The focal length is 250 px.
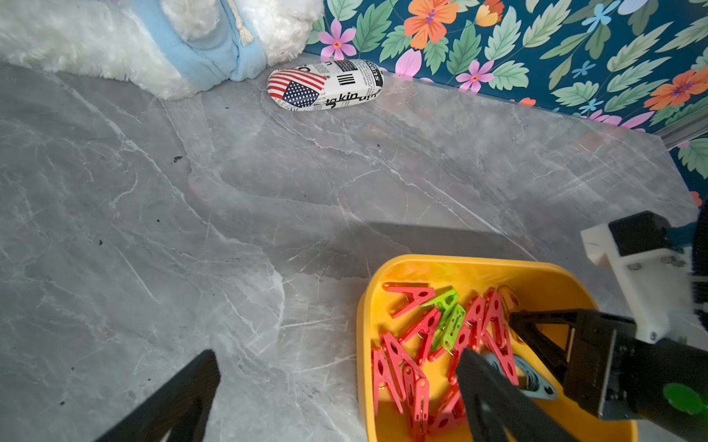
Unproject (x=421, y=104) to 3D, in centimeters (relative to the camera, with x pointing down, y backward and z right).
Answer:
(-17.5, -39.4, 12.5)

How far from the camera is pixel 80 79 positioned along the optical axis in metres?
0.284

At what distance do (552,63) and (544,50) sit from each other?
34 mm

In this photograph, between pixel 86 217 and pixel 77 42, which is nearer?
pixel 77 42

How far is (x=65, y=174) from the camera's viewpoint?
9.71 inches

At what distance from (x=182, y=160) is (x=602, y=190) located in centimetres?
63.5

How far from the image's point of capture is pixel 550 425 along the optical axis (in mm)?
60

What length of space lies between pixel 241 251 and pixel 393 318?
16.8 cm

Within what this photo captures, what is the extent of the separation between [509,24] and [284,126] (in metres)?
0.351

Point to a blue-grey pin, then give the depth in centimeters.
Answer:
(537,386), 23.8 centimeters

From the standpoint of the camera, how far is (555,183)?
39.7 cm

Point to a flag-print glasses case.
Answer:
[325, 84]

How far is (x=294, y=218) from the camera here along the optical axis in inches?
11.06

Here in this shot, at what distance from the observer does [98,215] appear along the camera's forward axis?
9.45 inches

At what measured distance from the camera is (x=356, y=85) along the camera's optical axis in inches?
13.16

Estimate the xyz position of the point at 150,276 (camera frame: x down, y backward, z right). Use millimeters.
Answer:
(48, -231, -180)

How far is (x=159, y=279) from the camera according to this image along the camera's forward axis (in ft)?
0.763

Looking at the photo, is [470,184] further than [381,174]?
Yes
